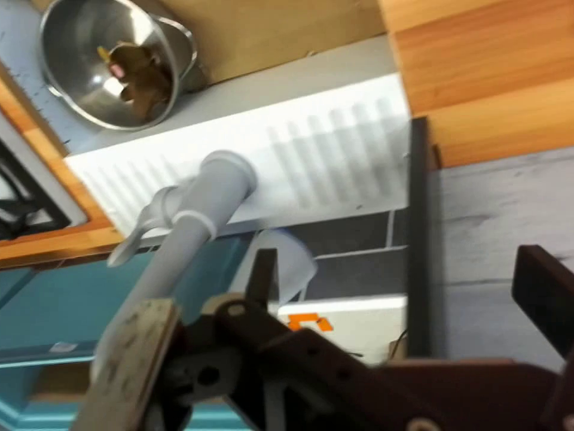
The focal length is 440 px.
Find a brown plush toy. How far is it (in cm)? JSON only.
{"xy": [131, 60], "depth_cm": 39.5}
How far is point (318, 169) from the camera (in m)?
0.362
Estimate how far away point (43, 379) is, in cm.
40.7
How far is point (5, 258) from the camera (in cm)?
53.2
